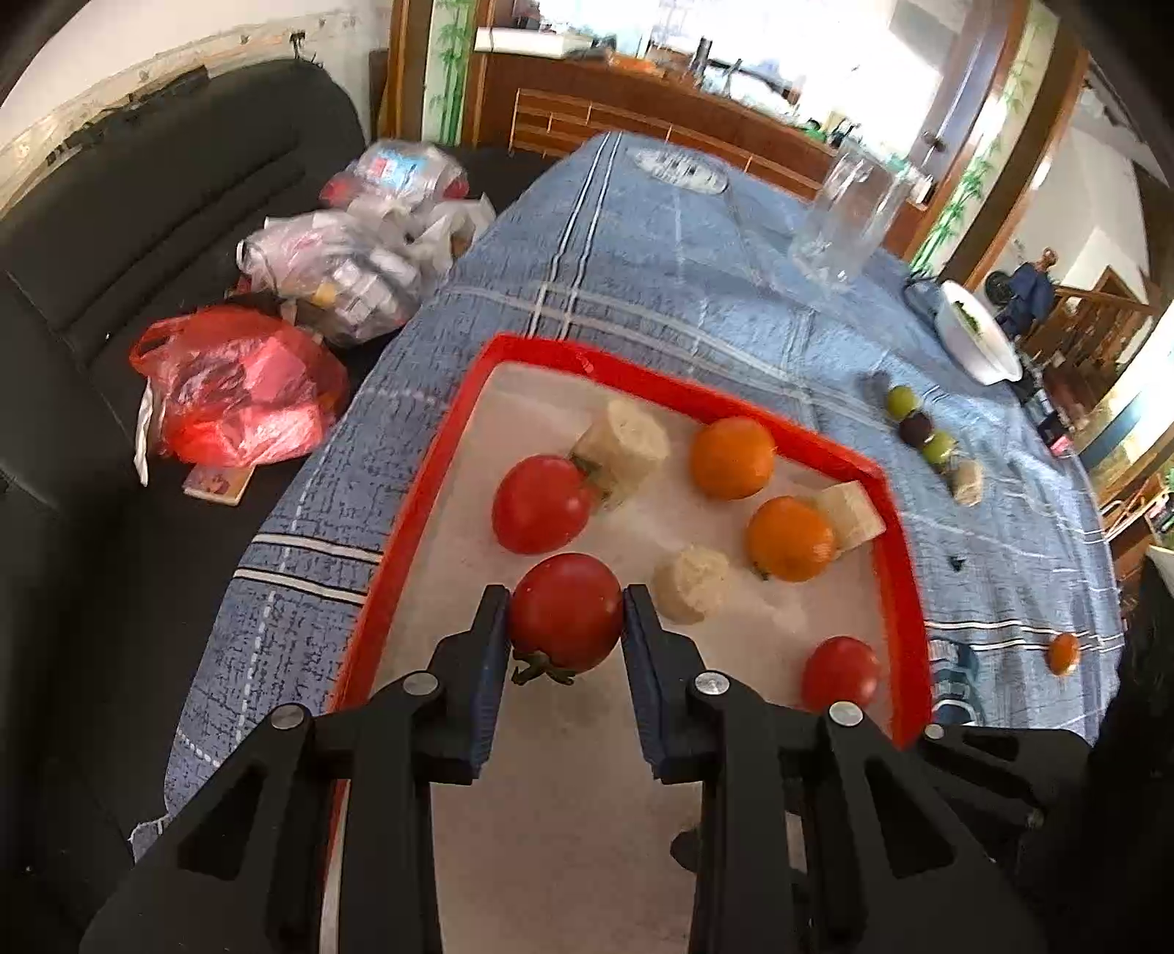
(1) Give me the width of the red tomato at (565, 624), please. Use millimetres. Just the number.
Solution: 28
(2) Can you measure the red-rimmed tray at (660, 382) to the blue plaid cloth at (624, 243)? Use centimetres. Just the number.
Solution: 17.5
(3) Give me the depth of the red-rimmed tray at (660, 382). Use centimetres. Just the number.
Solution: 17.9
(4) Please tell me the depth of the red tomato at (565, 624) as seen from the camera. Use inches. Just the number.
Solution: 4.0
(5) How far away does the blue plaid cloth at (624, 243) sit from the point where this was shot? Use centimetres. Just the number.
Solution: 29.4
